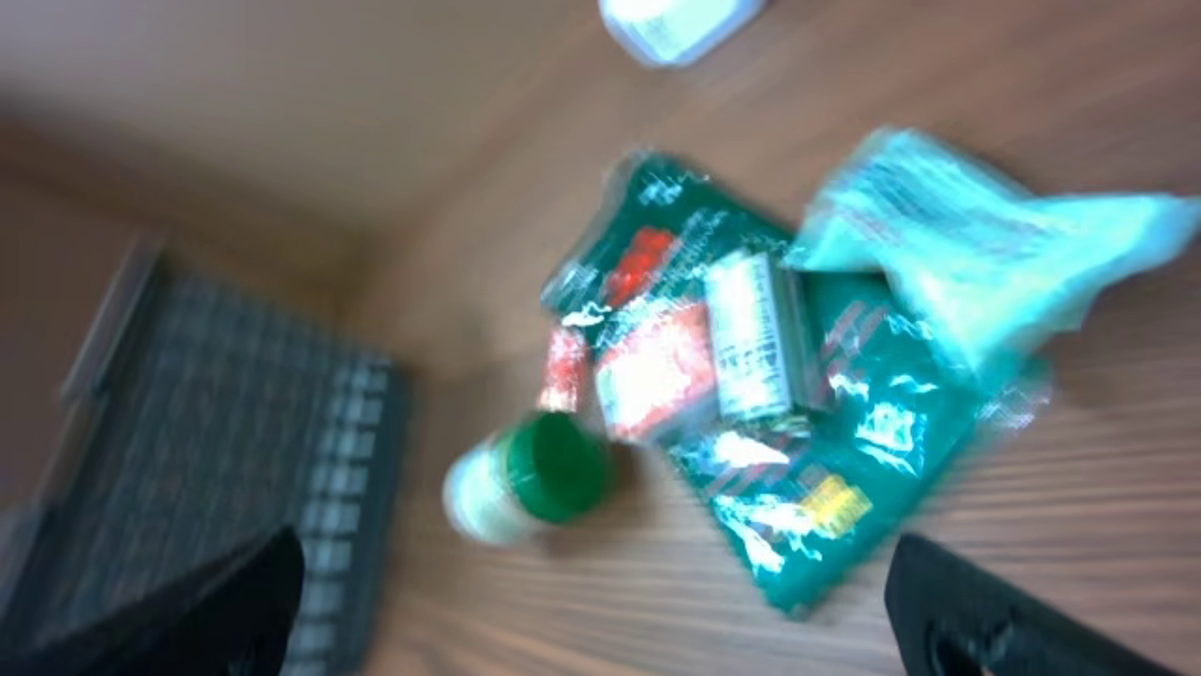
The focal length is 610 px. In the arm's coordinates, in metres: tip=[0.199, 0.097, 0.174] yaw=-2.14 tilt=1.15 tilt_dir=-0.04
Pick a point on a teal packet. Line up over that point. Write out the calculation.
Teal packet: at (807, 489)
Going straight down, the gripper lands at: (1009, 612)
Offset right in the picture: about -0.061 m
Offset up in the picture: about 0.050 m
Picture right, in the arm's axes = (cos(yaw), sin(yaw)) = (cos(-2.14), sin(-2.14)) = (-0.539, -0.842)
Picture up, in the arm's axes = (-sin(yaw), cos(yaw)) = (0.842, -0.539)
Move = offset right * picture right + offset up * picture up = -0.061 * (-0.539, -0.842) + 0.050 * (0.842, -0.539) = (0.075, 0.024) m
New position = tip + move = (0.199, 0.097) + (0.075, 0.024) = (0.274, 0.121) m
Distance to move = sqrt(0.075^2 + 0.024^2) = 0.079 m
Already lined up (within 0.02 m)? 0.079 >= 0.02, so no
